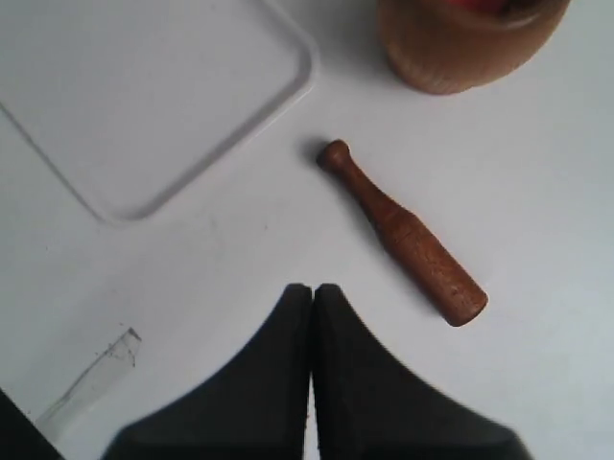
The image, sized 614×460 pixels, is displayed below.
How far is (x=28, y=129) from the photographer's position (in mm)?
338

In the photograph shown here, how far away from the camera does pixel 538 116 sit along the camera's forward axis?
0.330m

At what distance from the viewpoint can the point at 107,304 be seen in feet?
1.079

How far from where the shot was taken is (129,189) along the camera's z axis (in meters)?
0.333

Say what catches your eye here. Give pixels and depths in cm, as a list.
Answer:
- tape (91, 381): 32.6 cm
- mortar (467, 43): 23.6 cm
- pestle (403, 233): 29.6 cm

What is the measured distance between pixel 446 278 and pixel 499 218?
0.065 meters

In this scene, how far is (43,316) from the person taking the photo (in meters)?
0.330

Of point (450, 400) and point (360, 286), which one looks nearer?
point (450, 400)

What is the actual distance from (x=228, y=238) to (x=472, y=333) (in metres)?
0.177

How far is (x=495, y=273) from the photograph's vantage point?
32.1 centimetres

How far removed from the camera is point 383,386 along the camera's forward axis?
7.0 centimetres

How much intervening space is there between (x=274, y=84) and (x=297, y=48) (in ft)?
0.101

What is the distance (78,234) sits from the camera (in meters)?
0.333

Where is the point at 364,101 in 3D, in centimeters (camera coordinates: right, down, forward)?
(4.1, -7.8, 33.4)

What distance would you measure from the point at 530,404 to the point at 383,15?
0.265 meters

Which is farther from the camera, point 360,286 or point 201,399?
point 360,286

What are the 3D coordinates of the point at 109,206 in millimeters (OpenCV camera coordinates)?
(-137, -3, 333)
